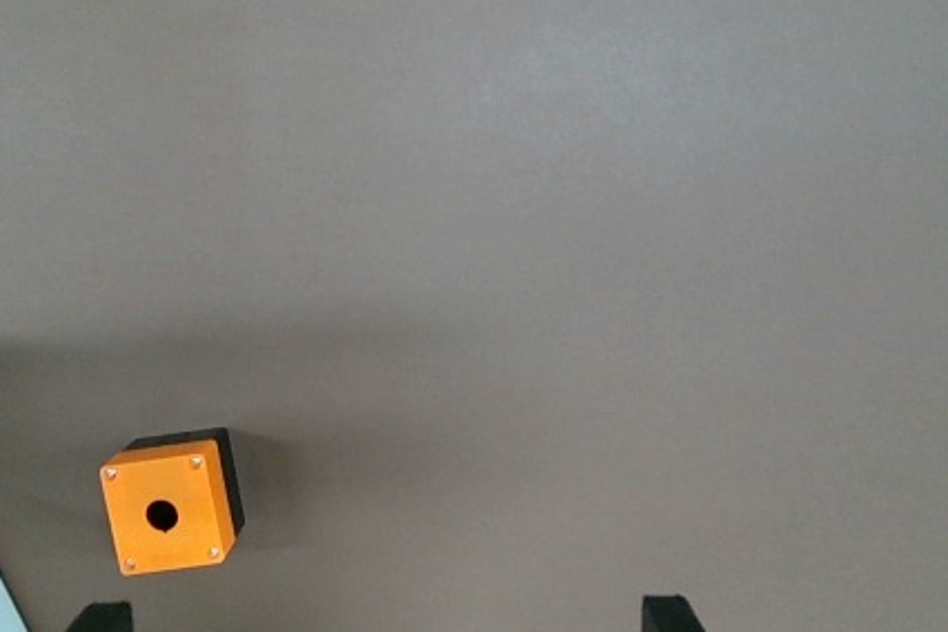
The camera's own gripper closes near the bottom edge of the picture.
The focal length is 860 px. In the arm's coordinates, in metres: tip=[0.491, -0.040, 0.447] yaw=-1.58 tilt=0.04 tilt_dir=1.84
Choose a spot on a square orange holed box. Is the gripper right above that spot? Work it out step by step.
Square orange holed box: pixel (170, 484)
Where the gripper would land: (447, 300)
Offset right in the image ≈ -0.183 m
Offset up in the image ≈ -0.114 m
Image right, in the arm's axes = (cos(yaw), sin(yaw)) = (cos(-1.58), sin(-1.58)) = (-0.009, -1.000)
Image up, in the arm's axes = (-sin(yaw), cos(yaw)) = (1.000, -0.009)
Move = offset right × image right + offset up × image up = -0.183 × (-0.009, -1.000) + (-0.114) × (1.000, -0.009) = (-0.112, 0.184) m
Target = tip + move = (0.491, -0.040) + (-0.112, 0.184) = (0.379, 0.144) m
Distance to move = √((-0.112)² + 0.184²) = 0.215 m
Lined up (within 0.02 m)? 0.215 ≥ 0.02, so no
